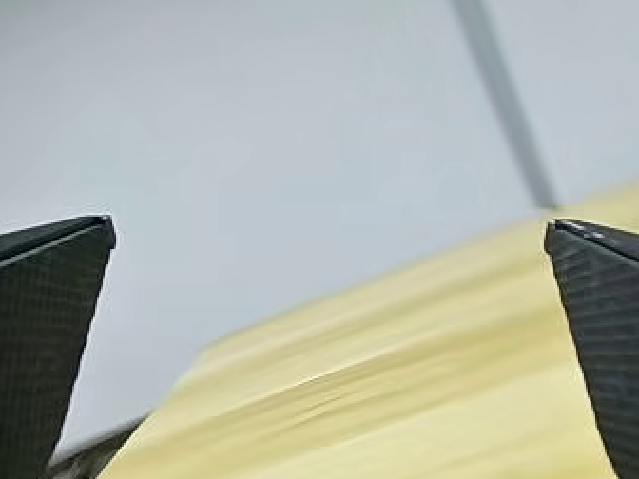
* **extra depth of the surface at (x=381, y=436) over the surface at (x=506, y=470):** 9.7 centimeters
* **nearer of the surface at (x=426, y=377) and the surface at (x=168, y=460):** the surface at (x=426, y=377)
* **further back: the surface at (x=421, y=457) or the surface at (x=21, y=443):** the surface at (x=421, y=457)
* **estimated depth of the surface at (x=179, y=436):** 64.6 centimeters
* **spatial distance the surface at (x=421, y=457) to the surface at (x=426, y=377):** 10.5 centimeters
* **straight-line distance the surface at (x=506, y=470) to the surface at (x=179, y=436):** 42.3 centimeters
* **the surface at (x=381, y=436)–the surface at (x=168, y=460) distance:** 25.6 centimeters
